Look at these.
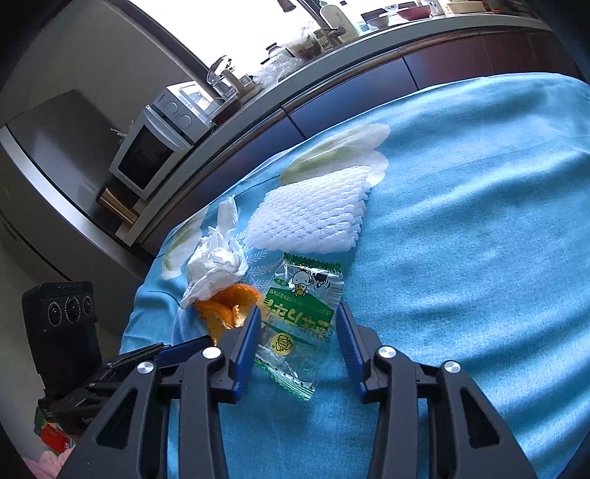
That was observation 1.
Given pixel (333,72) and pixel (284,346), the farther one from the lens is pixel (333,72).
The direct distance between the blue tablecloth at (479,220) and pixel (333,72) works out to 496 mm.
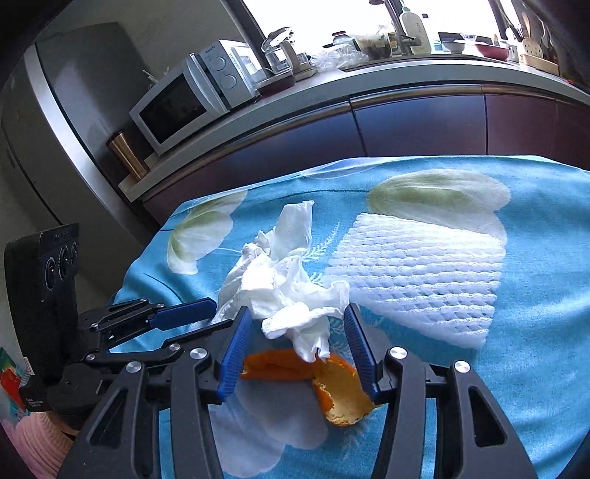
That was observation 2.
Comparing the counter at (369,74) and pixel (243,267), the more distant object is the counter at (369,74).
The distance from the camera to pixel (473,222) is 134 mm.
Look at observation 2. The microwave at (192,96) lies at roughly 521 mm from the camera.
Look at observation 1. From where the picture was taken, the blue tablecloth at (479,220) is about 98 mm away.
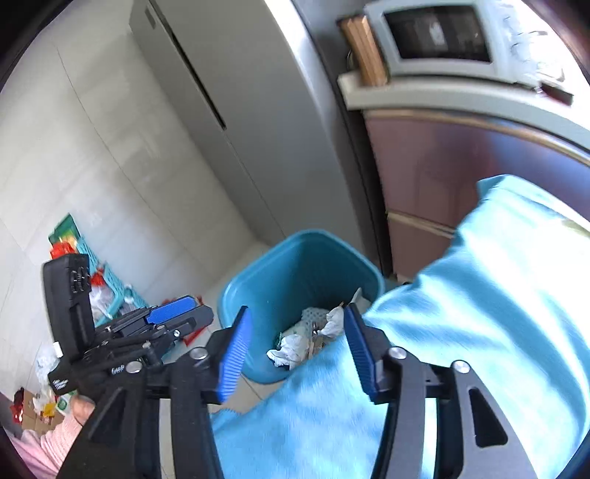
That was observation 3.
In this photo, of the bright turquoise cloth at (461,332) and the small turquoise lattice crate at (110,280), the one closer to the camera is the bright turquoise cloth.
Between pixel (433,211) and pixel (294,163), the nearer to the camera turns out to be pixel (433,211).
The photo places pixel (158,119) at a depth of 867 mm.
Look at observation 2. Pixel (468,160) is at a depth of 158 mm.
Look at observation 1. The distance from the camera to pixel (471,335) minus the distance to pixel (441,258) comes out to -30 mm.
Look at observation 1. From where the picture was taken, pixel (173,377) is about 69 mm away.
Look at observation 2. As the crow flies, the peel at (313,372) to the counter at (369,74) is 494 mm.
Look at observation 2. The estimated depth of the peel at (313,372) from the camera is 114 mm.
